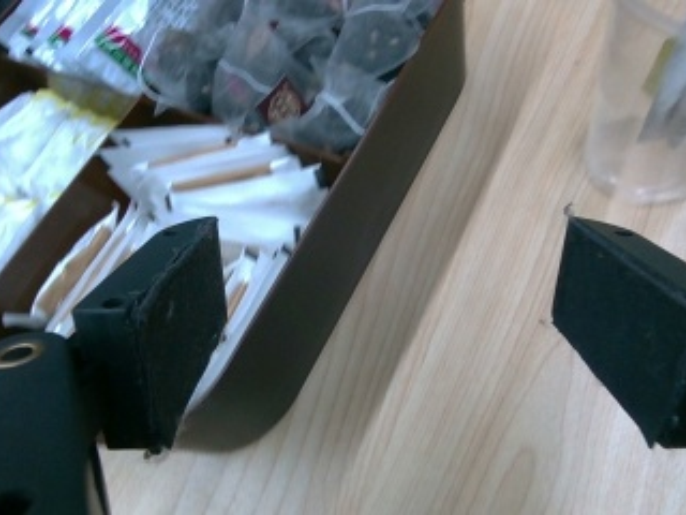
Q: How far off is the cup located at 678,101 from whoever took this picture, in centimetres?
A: Around 13.7 centimetres.
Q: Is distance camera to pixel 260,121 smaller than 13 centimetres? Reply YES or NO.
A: NO
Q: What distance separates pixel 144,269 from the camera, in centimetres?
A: I'd say 8.2 centimetres.
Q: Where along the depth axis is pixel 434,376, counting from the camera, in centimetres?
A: Looks like 18.8 centimetres.
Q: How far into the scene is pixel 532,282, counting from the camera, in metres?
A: The depth is 0.193 metres.
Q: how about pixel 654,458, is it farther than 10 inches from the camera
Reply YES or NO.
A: NO
